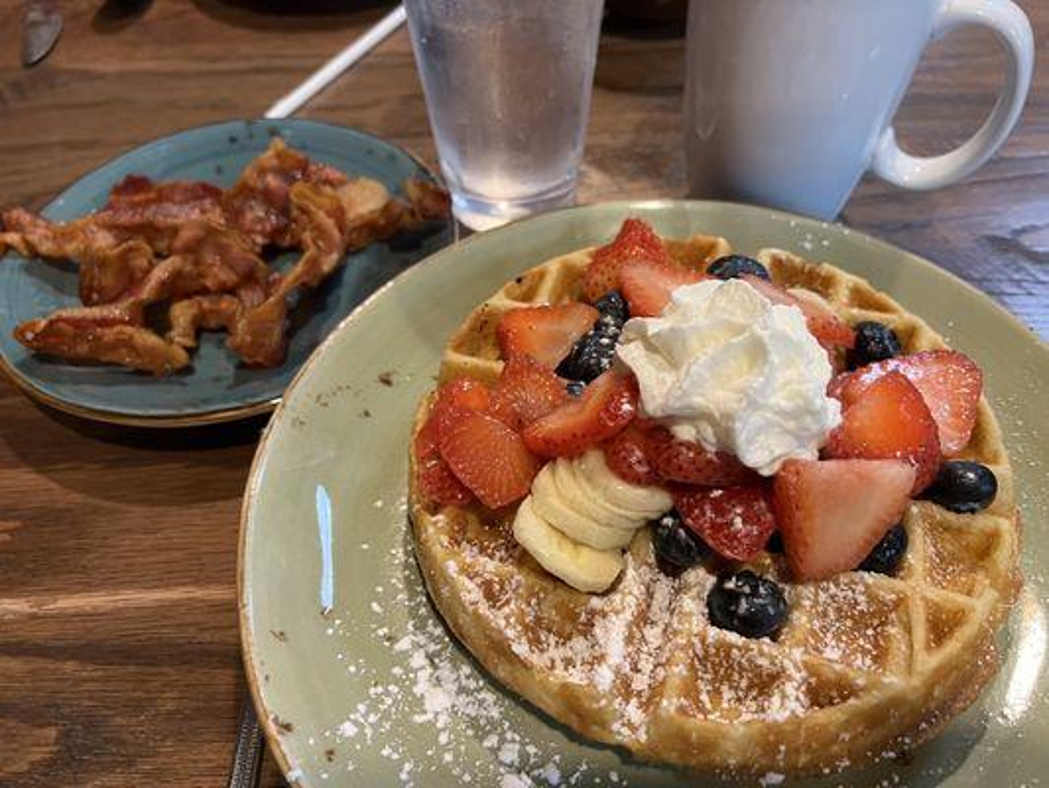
open gripper how much for the sliced strawberry at pixel [837, 511]? (in centimetres) Number only.
=> 3.1
What's the minimum gripper opening that fits around the waffle at pixel [664, 633]? (in centimetres) Number only.
=> 16.6
What depth would a depth sensor at the camera report for the banana slice at pixel [565, 552]? (in centimetres) Number only.
=> 40.2
What's the real length of the banana slice at pixel [565, 552], longest dimension? (in centimetres) Number only.
=> 3.3
